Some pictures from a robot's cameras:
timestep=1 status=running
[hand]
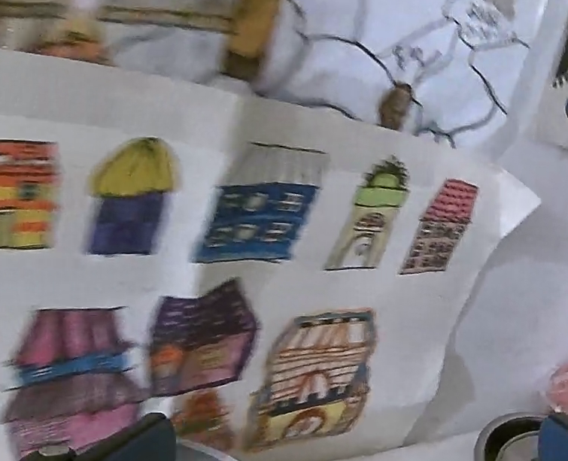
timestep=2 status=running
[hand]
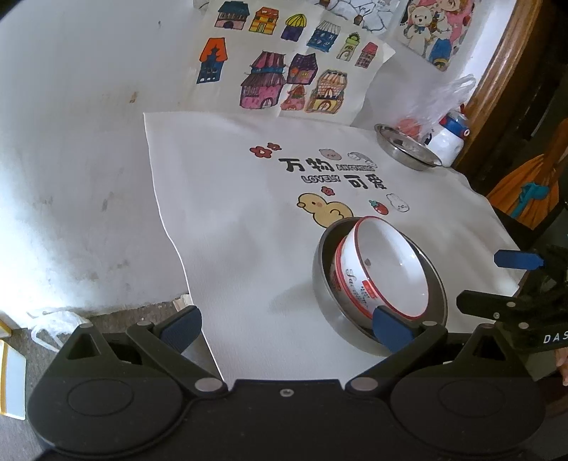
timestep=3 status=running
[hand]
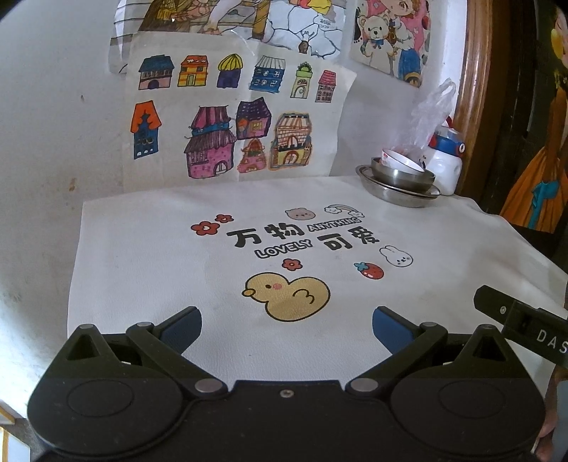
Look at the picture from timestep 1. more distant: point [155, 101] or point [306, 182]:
point [306, 182]
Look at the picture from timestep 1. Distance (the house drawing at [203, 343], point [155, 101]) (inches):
5.0
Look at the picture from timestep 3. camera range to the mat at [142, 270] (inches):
8.5
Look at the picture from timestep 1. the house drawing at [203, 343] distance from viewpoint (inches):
11.3
